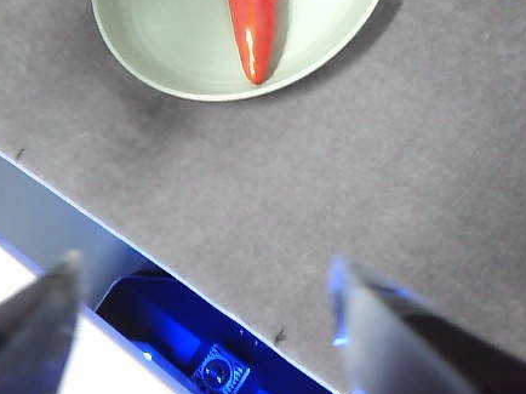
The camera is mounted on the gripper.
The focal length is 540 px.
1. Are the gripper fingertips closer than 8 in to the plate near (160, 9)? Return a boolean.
False
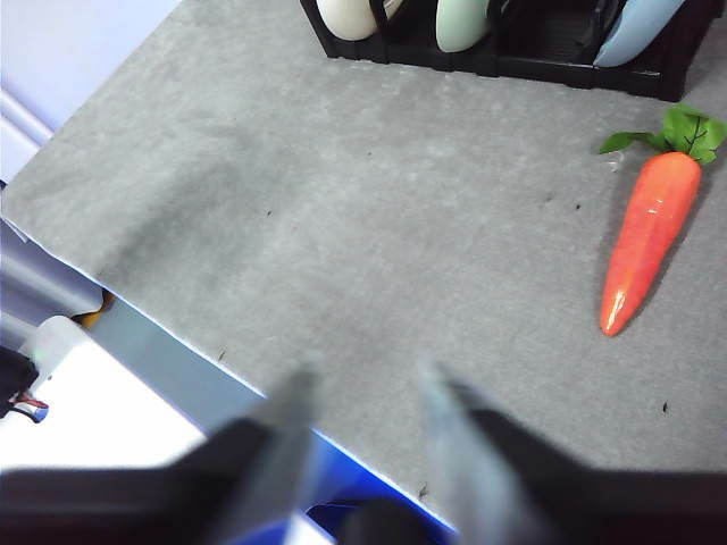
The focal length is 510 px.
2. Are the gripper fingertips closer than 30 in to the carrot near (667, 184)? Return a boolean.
True
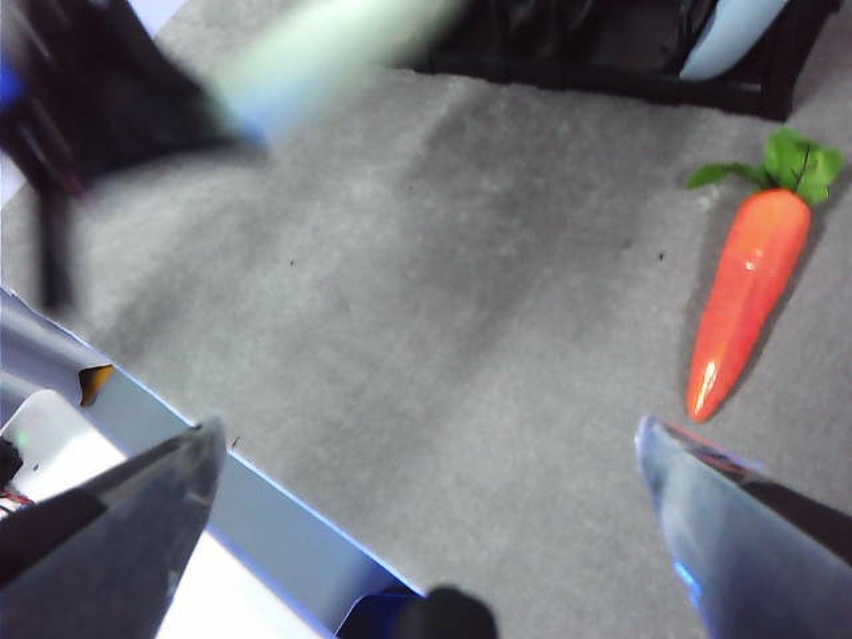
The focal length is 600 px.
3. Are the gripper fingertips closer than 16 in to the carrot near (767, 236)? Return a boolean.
True
